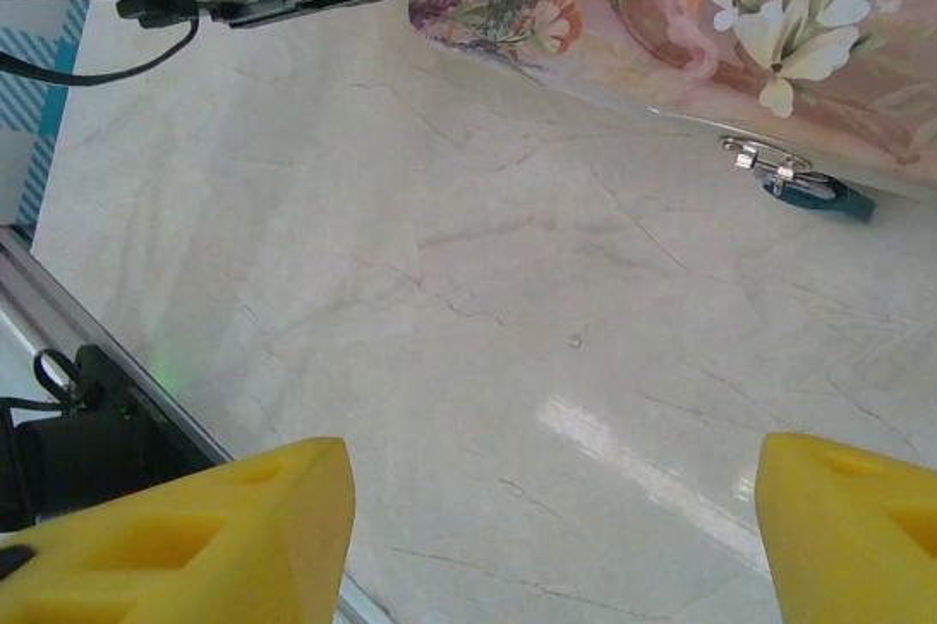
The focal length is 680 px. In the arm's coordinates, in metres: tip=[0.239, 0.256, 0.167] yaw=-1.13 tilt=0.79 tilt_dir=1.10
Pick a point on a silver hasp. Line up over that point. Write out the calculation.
Silver hasp: pixel (755, 155)
Where the gripper would land: (797, 374)
Offset right in the image: about 0.009 m (measured parallel to the ground, though from here the point appears left of the landing spot)
Offset up in the image: about 0.059 m
Image right, in the arm's axes = (cos(yaw), sin(yaw)) = (cos(-1.13), sin(-1.13)) = (0.427, -0.904)
Image up, in the arm's axes = (-sin(yaw), cos(yaw)) = (0.904, 0.427)
Move = offset right * image right + offset up * image up = 0.009 * (0.427, -0.904) + 0.059 * (0.904, 0.427) = (0.057, 0.017) m
Goal = tip + move = (0.239, 0.256) + (0.057, 0.017) = (0.296, 0.273) m
Length of the move = sqrt(0.057^2 + 0.017^2) = 0.059 m
Lined up before the move (within 0.02 m)? 0.059 >= 0.02, so no
